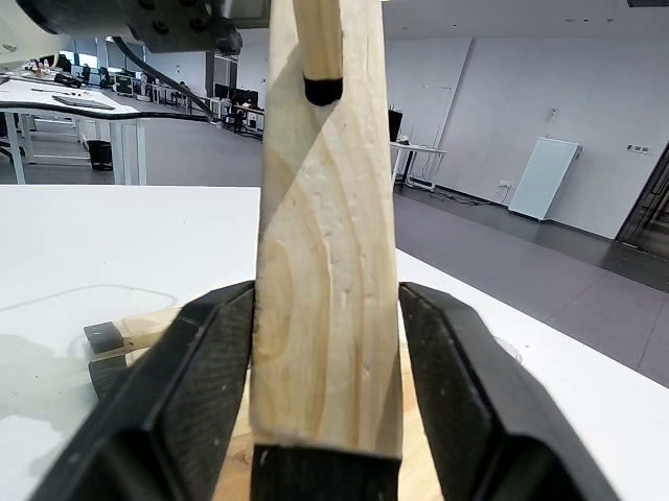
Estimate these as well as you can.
[request] The spot at pixel (306, 110) to the spot at pixel (363, 174), how far, in mm? Digits only.
[reply] 26
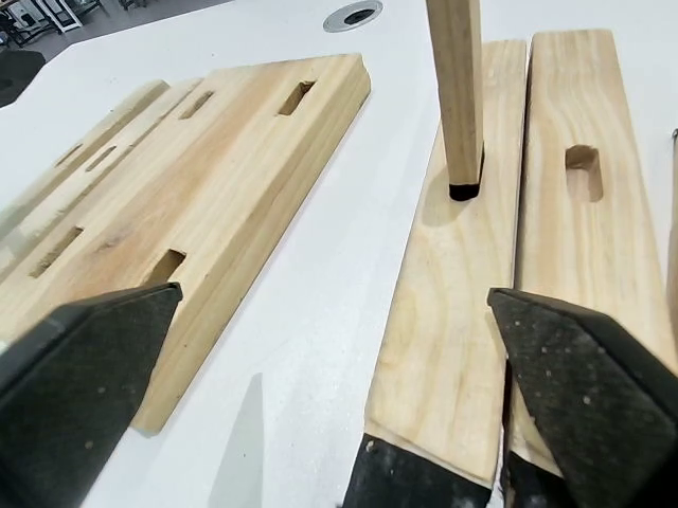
[request] The spot at pixel (249, 441) to the spot at pixel (213, 79), how far, in mm? Digits only.
[reply] 269
